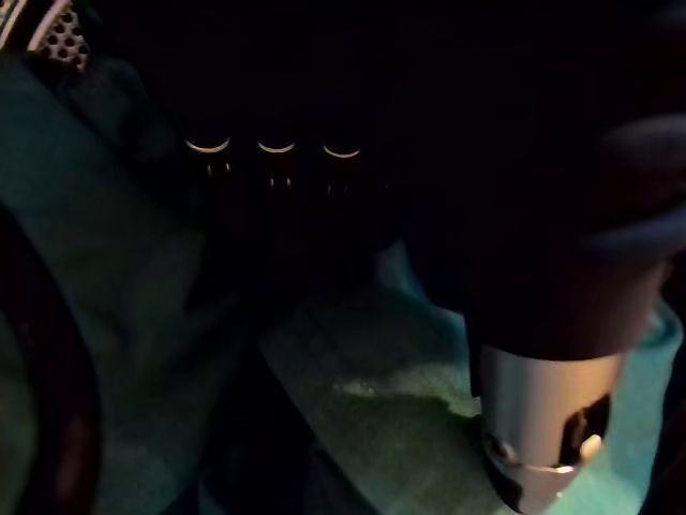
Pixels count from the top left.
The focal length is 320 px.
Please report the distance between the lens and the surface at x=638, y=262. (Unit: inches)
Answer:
Around 2.2 in.
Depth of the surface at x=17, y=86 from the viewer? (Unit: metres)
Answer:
Around 0.123 m.
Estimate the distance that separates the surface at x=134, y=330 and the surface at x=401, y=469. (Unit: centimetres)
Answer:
Around 10.2 cm.
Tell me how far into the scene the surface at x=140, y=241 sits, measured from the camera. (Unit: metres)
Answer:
Around 0.125 m.
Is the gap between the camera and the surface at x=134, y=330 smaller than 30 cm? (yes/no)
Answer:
Yes.
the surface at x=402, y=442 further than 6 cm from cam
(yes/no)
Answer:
Yes.
